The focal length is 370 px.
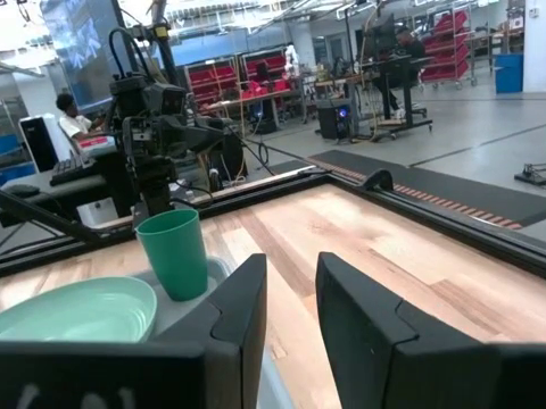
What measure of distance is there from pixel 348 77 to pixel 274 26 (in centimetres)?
135.8

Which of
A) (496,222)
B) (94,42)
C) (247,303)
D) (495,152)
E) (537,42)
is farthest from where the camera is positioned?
(537,42)

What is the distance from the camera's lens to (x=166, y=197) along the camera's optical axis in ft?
2.399

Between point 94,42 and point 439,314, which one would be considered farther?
point 94,42

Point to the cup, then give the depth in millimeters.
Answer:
(173, 252), 449 millimeters

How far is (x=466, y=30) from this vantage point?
5660 mm

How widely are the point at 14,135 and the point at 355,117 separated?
4891 mm

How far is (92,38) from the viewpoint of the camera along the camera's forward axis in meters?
1.215

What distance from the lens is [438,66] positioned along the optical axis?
587.4 centimetres

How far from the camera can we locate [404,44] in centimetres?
549.6

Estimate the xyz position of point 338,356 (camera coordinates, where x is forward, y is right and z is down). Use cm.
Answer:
(8.6, 1.5, 3.5)

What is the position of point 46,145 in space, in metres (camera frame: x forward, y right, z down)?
(2.012, -1.284, -0.331)

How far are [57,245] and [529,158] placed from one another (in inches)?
171.31

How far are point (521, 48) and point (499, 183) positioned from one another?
3503mm

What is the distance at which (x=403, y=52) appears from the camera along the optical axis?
216.99 inches

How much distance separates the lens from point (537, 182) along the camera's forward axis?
320.6 cm

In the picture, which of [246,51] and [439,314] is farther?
[246,51]

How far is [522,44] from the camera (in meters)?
5.496
